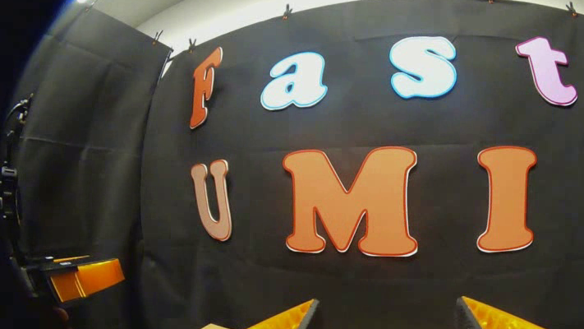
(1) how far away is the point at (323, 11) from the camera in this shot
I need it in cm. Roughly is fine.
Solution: It's about 80 cm away.
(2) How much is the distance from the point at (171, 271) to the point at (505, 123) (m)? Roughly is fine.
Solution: Approximately 1.26 m.
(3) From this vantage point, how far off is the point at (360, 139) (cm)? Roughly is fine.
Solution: I'd estimate 66 cm.
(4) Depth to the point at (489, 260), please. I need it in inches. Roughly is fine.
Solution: Around 19 in.
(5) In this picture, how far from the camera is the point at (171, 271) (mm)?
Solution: I'd say 905 mm.
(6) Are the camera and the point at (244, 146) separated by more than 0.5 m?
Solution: Yes
